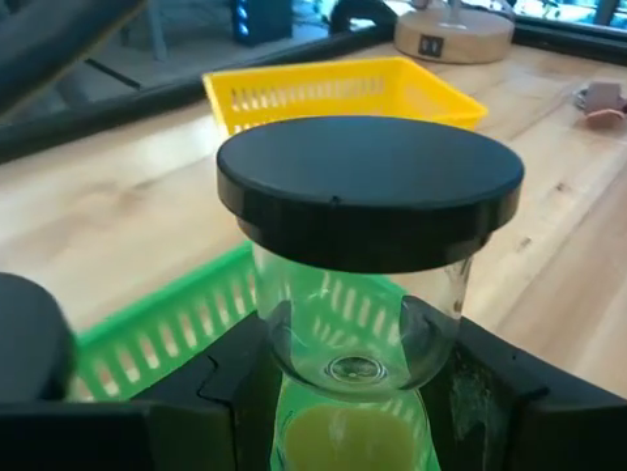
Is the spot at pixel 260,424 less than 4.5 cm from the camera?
No.

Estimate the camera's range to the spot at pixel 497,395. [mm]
63 mm.

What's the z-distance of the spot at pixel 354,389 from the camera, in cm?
7.4 cm.

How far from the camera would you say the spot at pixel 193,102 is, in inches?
15.7 in.

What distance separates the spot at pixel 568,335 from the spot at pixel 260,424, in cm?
17.0 cm.

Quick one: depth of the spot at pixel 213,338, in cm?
14.8 cm.

